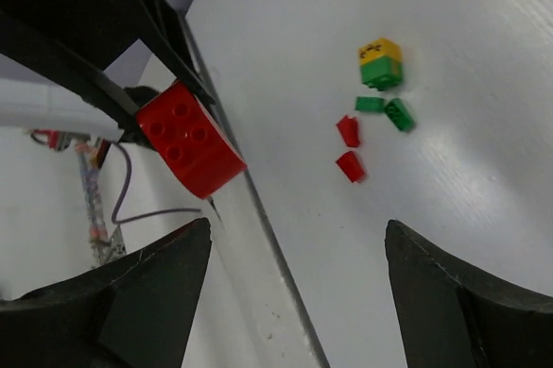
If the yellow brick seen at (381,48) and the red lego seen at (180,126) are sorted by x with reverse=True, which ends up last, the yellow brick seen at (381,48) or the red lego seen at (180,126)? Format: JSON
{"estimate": "the red lego"}
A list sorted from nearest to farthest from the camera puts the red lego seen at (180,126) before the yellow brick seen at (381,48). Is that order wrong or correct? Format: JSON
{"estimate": "correct"}
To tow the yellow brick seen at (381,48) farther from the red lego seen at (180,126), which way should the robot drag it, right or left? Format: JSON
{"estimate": "right"}
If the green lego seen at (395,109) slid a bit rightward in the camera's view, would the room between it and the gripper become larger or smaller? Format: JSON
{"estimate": "larger"}
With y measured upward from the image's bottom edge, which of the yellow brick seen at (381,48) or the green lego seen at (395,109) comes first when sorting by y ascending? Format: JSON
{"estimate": "the green lego"}
